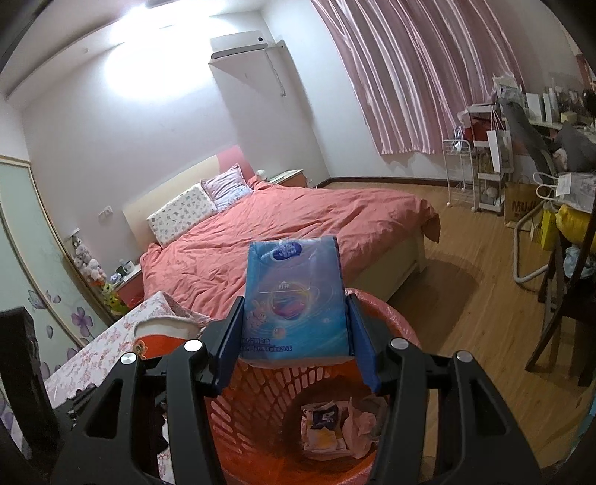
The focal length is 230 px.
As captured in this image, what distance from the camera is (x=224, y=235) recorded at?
1.554 metres

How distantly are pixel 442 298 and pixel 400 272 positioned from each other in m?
0.271

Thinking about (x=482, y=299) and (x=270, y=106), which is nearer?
(x=482, y=299)

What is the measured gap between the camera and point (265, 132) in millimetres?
2585

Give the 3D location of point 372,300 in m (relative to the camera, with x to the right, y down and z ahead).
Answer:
(0.087, 0.067, 0.253)

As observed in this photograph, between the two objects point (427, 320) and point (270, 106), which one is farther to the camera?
point (270, 106)

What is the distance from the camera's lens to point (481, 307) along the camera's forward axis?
2.608ft

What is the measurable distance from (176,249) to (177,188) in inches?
29.84

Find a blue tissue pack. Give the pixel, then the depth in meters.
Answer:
(294, 295), 0.107 meters

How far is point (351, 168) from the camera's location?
2.839 m

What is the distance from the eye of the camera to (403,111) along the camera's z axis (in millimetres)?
1752

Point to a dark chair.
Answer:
(559, 299)

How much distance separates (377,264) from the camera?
2.917 ft

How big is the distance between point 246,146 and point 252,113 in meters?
0.444

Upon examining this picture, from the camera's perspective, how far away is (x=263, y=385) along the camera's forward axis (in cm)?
32.4

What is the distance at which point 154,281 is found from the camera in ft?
4.246

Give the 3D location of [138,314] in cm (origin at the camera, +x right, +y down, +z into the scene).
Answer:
(-37.7, 16.8, 42.9)

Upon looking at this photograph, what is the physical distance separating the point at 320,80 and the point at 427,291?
263.4 cm

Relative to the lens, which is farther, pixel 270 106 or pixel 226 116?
pixel 270 106
